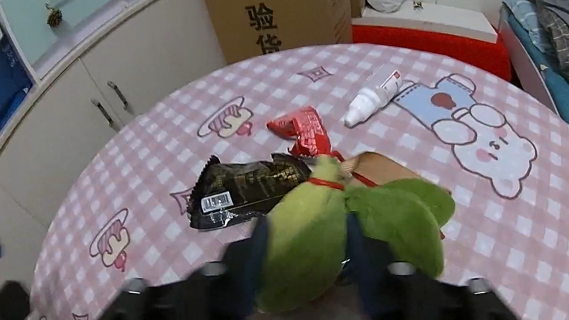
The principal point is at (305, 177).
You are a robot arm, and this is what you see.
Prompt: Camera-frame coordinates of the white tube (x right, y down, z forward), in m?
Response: (0.049, -0.041, 0.186)

